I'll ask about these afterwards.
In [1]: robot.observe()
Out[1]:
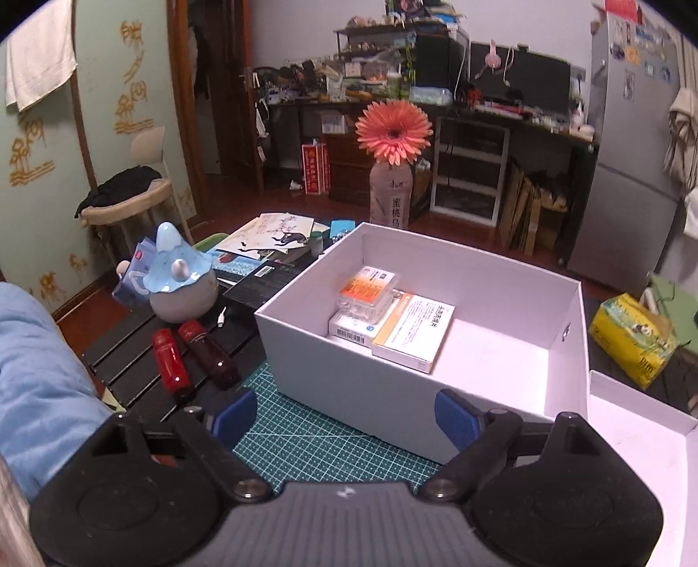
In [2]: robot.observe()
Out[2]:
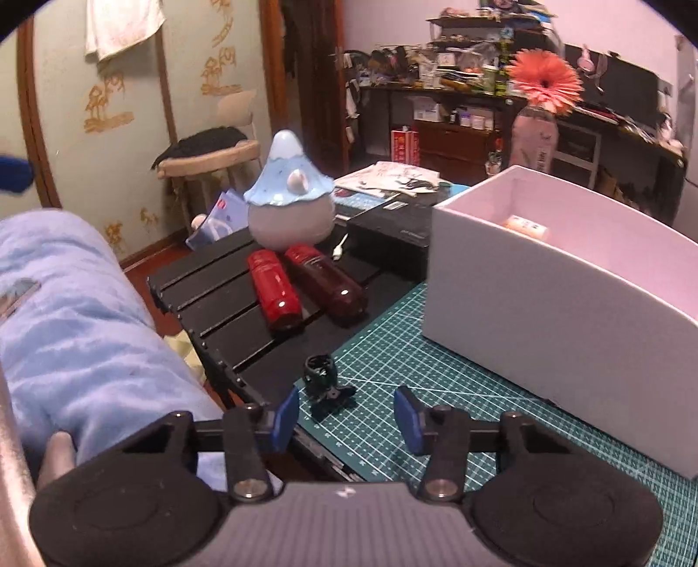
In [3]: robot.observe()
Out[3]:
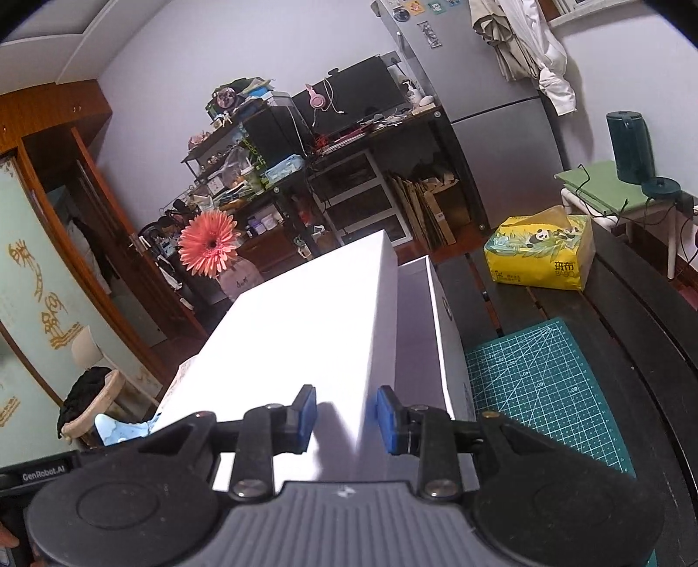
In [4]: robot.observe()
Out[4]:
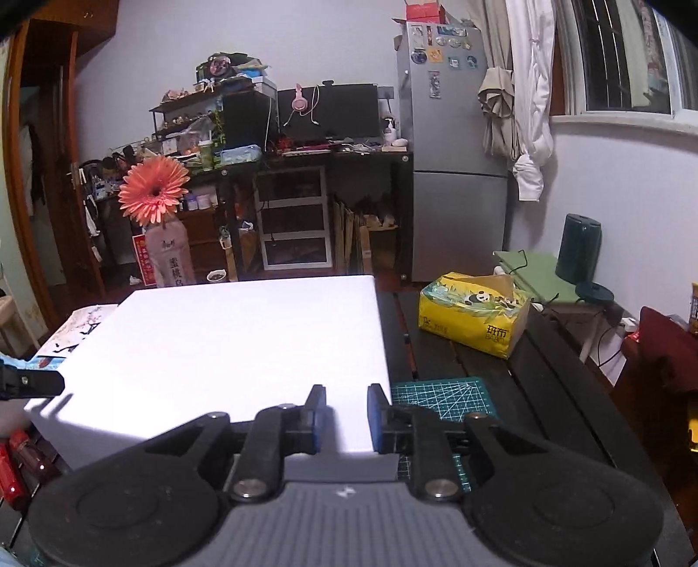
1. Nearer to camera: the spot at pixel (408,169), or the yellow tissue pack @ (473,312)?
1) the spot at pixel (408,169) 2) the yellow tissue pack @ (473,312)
2
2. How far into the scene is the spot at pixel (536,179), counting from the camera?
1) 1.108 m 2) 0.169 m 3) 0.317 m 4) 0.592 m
1
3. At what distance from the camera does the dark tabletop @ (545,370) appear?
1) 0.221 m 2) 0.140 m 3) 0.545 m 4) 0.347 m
4
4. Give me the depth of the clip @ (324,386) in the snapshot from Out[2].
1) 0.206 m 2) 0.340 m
1
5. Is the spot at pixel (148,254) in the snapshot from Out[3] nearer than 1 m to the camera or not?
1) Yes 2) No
2
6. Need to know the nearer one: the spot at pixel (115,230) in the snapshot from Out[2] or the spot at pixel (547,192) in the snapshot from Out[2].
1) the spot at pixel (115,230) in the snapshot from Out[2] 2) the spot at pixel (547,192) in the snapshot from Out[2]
2
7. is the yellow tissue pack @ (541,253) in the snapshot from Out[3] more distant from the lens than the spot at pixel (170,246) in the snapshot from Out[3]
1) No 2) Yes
1
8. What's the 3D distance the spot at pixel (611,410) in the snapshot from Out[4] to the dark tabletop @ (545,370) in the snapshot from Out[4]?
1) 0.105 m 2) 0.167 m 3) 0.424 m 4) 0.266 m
1
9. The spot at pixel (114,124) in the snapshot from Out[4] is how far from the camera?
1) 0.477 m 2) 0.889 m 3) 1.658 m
3
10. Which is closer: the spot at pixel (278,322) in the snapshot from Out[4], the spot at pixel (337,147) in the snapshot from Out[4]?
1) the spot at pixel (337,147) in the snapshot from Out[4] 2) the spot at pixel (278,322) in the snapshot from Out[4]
2
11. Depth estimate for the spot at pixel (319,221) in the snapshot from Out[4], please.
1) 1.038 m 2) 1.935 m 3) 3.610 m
2
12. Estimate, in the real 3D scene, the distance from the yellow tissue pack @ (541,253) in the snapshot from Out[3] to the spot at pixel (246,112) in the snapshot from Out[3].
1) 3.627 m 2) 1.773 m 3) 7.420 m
2
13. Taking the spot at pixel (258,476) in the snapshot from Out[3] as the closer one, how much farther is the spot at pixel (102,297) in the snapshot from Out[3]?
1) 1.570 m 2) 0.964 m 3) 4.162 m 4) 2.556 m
1
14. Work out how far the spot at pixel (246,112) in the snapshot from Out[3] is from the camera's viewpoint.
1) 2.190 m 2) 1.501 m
2
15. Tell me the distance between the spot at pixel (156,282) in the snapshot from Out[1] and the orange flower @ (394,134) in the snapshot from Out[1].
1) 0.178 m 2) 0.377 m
2
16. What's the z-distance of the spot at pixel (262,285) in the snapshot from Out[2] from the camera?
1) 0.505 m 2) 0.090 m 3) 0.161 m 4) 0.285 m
4
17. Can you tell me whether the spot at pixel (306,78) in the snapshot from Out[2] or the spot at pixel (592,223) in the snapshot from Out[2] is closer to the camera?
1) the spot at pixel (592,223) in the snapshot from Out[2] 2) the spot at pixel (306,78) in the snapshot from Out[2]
1
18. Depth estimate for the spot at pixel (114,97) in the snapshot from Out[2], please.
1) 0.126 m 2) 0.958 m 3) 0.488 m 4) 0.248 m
2
